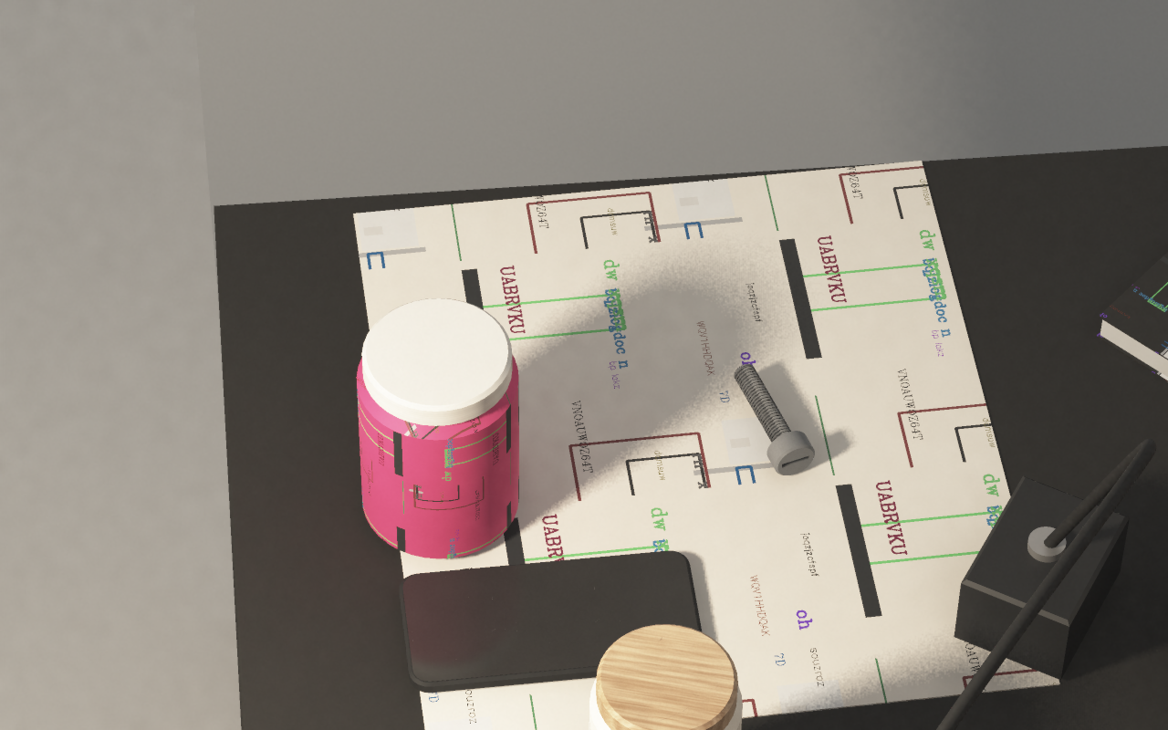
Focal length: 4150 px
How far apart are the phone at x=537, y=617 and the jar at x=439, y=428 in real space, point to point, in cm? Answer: 12 centimeters.
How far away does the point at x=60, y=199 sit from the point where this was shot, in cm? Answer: 346 centimeters.
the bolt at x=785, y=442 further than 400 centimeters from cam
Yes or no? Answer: No.
